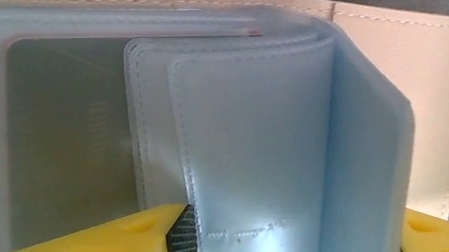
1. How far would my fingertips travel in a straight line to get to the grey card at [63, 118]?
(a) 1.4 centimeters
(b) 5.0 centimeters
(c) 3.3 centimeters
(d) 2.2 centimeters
(b) 5.0 centimeters
